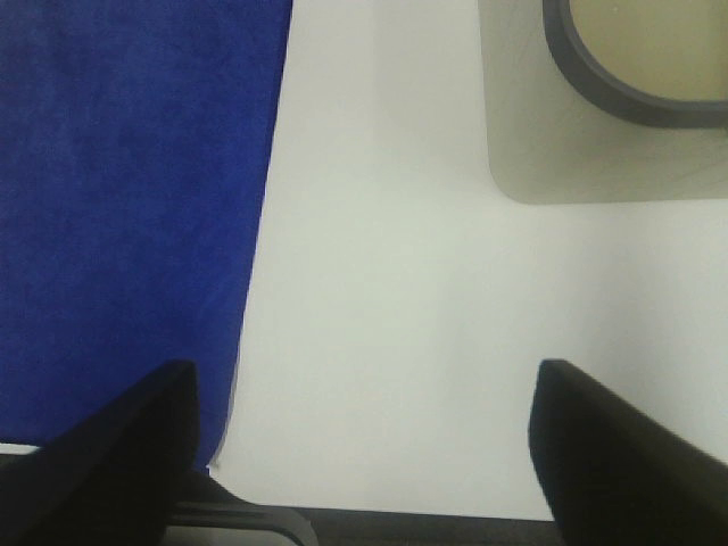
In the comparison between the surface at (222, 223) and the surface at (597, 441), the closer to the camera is the surface at (597, 441).
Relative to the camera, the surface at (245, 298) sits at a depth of 416 mm.
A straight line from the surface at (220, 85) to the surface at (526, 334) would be 295 mm long.
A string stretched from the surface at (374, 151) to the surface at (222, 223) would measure 126 mm.
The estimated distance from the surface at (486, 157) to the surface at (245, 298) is 208 mm.
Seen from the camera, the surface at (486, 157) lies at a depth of 429 mm.
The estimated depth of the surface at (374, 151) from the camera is 430 mm.
